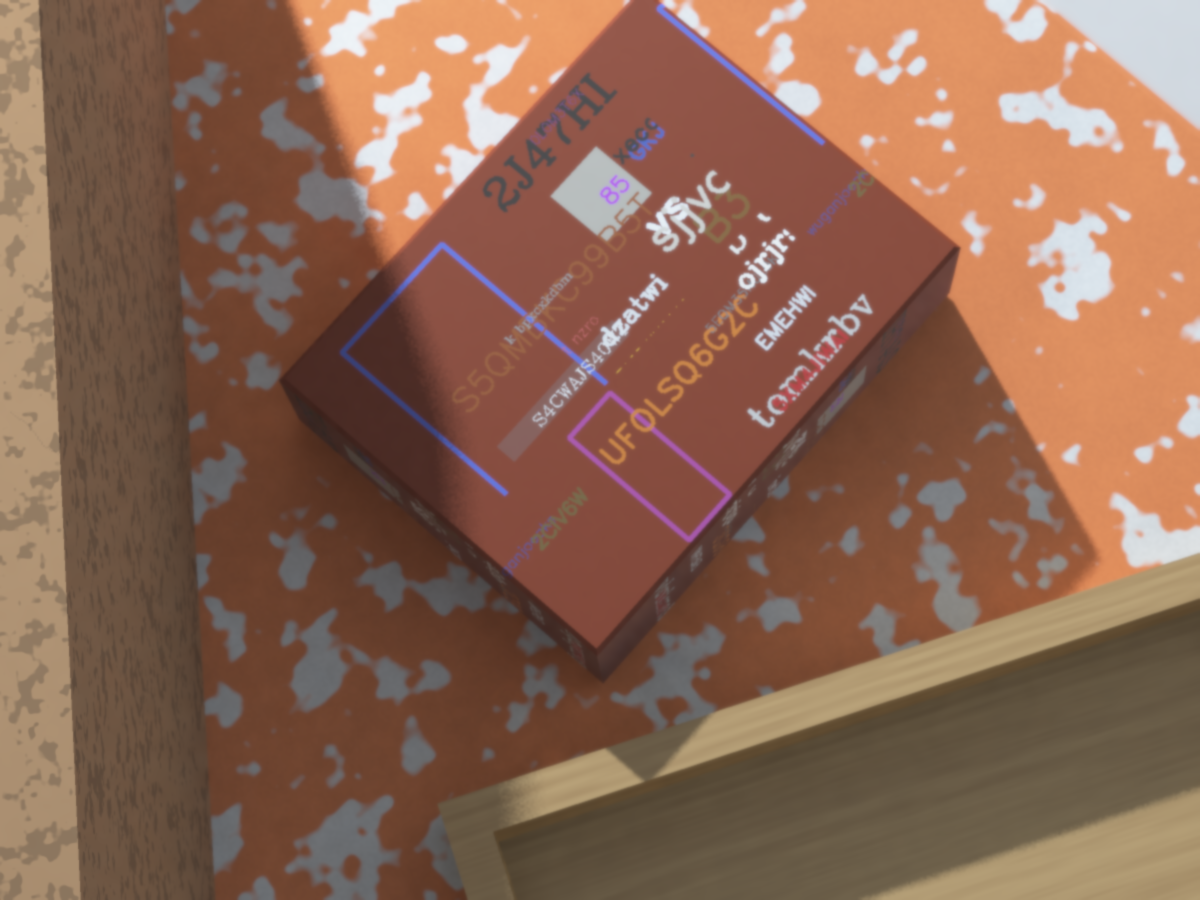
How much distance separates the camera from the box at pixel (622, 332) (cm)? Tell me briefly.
Depth: 53.0 centimetres.
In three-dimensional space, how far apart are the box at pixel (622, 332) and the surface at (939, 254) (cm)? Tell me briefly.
Best guess: 5.2 centimetres.
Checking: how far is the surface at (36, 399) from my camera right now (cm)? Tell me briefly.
I'd estimate 43.5 centimetres.
